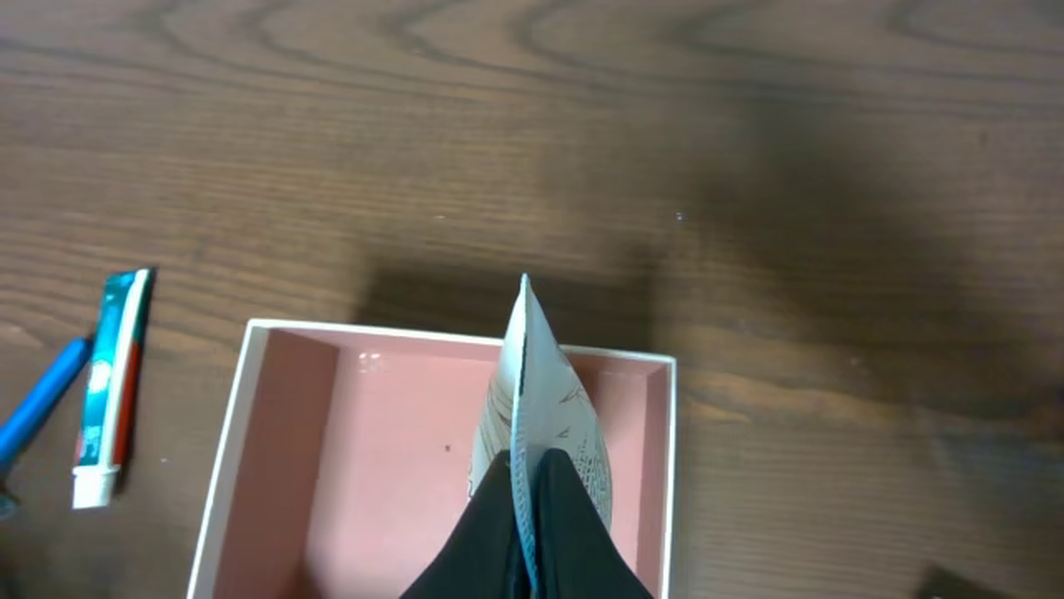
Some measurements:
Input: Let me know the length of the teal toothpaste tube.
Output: The longest side of the teal toothpaste tube is approximately 14.4 cm.
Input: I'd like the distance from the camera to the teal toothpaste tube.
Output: From where the picture was taken, the teal toothpaste tube is about 34.1 cm away.
